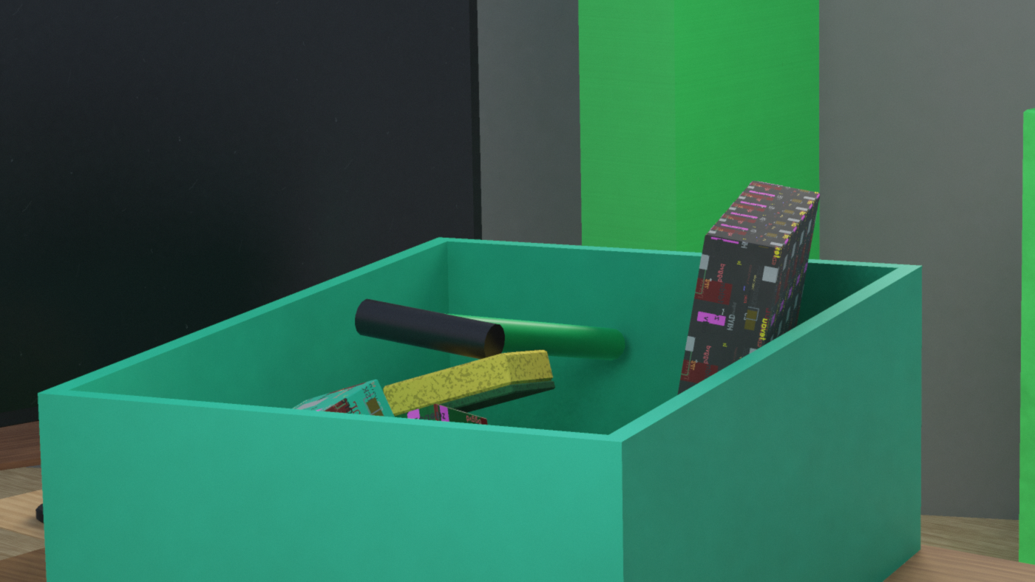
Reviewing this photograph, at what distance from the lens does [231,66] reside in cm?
262.6

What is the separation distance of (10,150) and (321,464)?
586 mm

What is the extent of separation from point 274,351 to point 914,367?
0.48 metres

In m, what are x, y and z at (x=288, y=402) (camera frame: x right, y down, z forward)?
(-0.165, 0.081, 2.396)

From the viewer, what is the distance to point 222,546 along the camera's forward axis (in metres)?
2.07

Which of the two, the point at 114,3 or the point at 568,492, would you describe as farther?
the point at 114,3

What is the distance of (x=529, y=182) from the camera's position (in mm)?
6051

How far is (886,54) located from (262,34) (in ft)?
10.84

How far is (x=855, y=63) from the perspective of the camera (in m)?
5.84

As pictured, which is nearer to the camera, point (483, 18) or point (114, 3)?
point (114, 3)

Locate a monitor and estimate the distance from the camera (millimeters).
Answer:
(215, 164), 2629 millimeters

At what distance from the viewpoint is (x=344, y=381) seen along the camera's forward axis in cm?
247.6

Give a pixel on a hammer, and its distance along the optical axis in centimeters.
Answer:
(483, 333), 230.6 centimeters

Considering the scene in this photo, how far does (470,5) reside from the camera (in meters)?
2.77

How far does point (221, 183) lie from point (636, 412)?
377 millimetres

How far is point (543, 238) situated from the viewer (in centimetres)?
606.5

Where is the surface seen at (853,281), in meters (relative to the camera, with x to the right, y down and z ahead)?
(0.253, -0.007, 2.497)

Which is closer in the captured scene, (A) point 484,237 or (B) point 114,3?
(B) point 114,3

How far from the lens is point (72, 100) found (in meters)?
2.54
